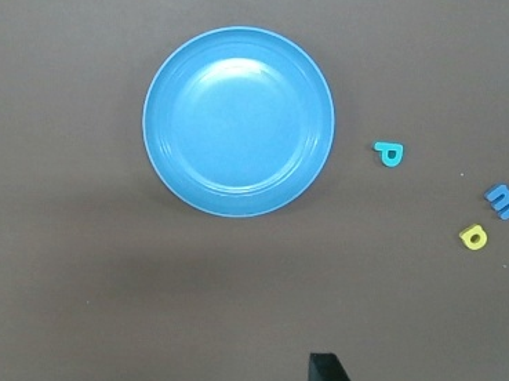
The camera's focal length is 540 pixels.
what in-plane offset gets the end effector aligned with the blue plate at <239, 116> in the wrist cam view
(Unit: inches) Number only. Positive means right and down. +3, -3
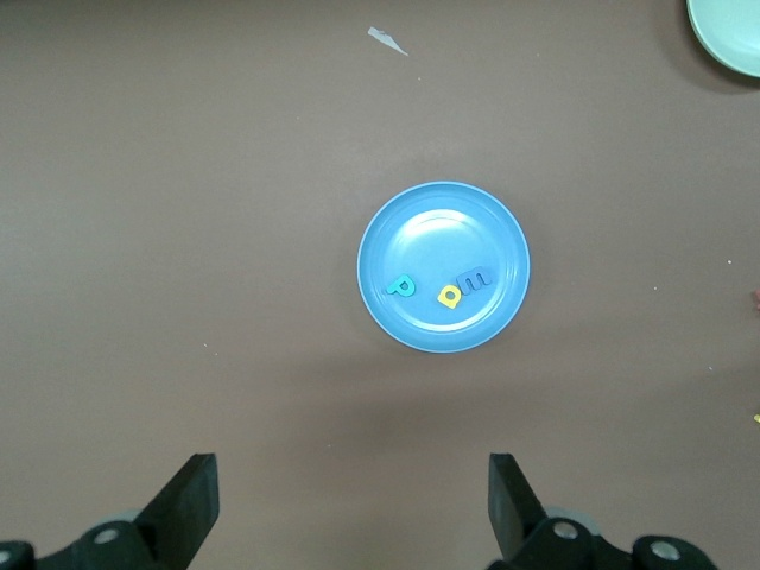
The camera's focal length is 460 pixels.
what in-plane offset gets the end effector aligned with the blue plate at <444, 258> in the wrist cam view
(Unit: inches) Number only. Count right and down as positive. +3, -3
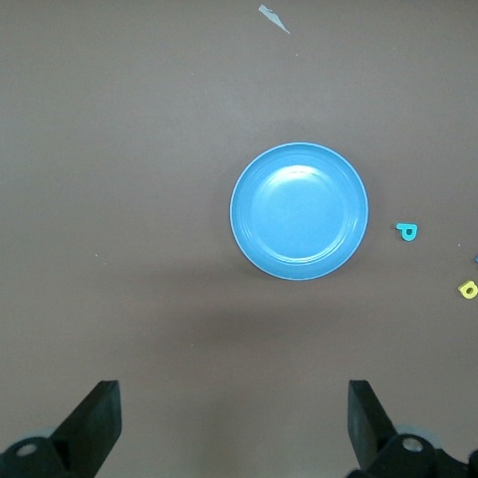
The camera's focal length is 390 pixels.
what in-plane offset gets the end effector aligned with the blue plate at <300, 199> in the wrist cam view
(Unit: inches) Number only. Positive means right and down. +3, -4
